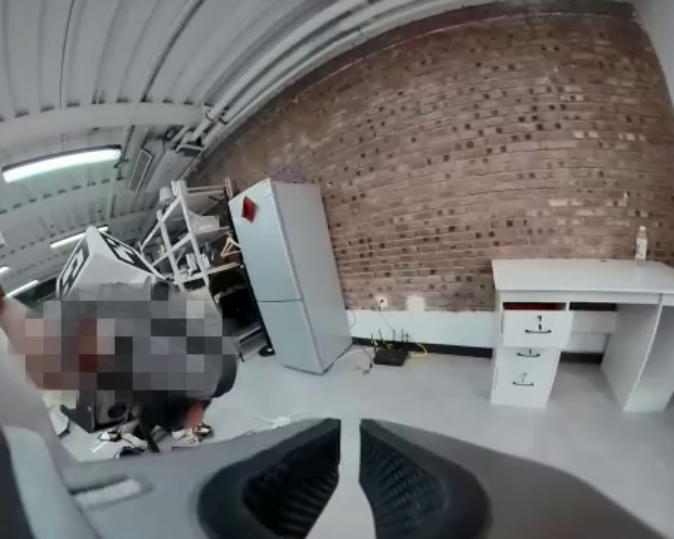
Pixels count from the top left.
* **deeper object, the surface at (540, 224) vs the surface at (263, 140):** The surface at (263, 140).
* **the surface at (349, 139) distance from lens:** 5.8 ft.
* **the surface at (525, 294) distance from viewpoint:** 2.8 ft.
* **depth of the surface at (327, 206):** 6.7 ft.
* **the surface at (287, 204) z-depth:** 5.3 ft.
